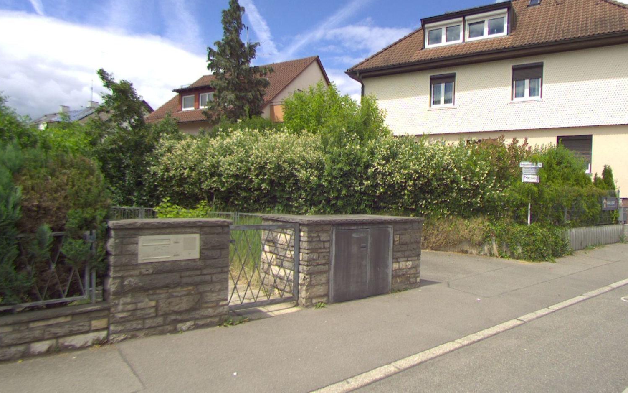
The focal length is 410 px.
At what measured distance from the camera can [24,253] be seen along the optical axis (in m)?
3.84

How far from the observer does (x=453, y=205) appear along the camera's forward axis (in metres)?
10.3

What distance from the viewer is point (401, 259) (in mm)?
6549

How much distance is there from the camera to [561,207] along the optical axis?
34.6 ft

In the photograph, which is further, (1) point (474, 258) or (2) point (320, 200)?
(2) point (320, 200)

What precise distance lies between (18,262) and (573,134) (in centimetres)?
1705

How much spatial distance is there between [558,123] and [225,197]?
41.3 feet

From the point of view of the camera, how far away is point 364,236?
6.06 meters

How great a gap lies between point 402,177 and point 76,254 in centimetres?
786

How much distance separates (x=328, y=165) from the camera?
35.5 feet

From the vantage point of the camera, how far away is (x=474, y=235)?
32.8 ft

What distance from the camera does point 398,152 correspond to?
1081 cm

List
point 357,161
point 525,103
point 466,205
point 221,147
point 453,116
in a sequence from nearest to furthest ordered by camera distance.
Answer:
point 466,205
point 357,161
point 221,147
point 525,103
point 453,116

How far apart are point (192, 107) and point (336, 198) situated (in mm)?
18126

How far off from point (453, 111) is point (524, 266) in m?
10.6

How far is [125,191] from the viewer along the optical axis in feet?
47.7

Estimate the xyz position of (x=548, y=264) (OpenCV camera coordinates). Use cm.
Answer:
(510, 142, 875)

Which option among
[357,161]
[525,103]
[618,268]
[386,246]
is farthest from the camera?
[525,103]

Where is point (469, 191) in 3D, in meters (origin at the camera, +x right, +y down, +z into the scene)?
(3.88, -0.13, 10.16)

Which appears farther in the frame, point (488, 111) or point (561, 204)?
point (488, 111)

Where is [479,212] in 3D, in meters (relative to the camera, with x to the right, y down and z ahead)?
(4.16, 0.38, 10.21)

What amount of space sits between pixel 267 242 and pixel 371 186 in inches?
241

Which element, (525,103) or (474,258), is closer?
(474,258)
